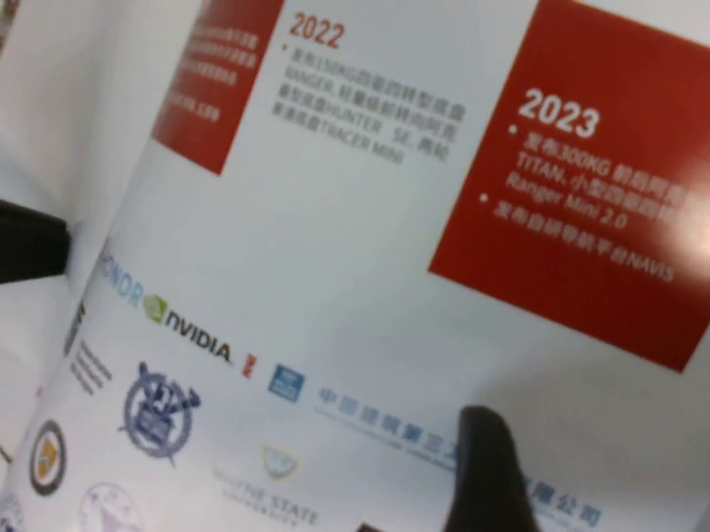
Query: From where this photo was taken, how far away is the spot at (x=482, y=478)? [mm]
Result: About 92 millimeters from the camera.
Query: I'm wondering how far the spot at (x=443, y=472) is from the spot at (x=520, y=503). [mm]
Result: Somewhere around 37 millimeters.
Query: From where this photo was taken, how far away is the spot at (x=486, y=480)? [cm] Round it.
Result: 9 centimeters from the camera.
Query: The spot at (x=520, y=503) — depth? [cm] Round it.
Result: 9 centimeters or so.
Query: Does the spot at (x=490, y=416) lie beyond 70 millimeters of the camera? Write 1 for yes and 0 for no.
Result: 1
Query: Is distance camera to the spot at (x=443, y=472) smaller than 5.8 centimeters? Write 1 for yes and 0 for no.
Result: 0
